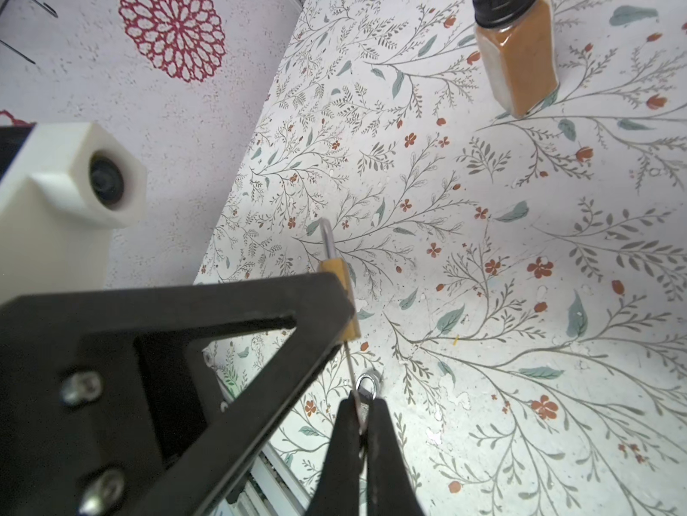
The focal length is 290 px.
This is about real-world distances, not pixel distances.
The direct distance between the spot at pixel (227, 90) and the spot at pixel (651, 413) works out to 76 centimetres.
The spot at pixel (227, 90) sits 63 centimetres from the camera.
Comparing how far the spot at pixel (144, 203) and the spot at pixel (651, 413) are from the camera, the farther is the spot at pixel (651, 413).
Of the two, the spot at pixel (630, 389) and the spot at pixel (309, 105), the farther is the spot at pixel (309, 105).
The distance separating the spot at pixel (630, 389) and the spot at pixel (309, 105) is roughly 52 centimetres.
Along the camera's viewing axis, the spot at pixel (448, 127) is 31 centimetres out.
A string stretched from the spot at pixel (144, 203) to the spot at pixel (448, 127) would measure 29 centimetres.
